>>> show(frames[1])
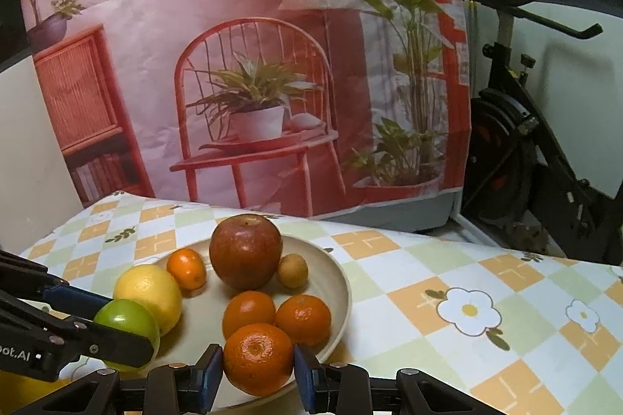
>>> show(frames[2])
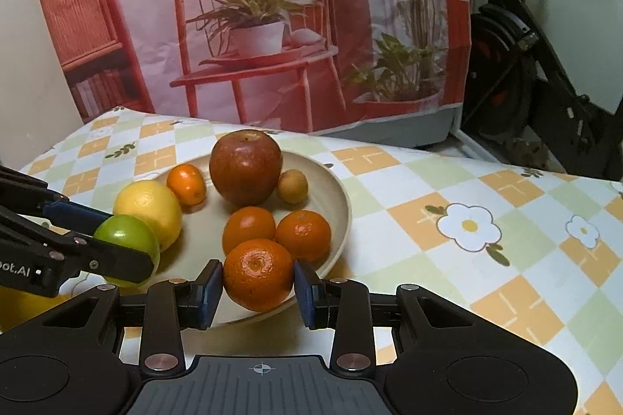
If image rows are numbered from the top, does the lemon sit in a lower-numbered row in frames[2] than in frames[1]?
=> yes
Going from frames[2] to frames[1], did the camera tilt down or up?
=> up
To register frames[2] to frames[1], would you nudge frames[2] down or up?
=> down
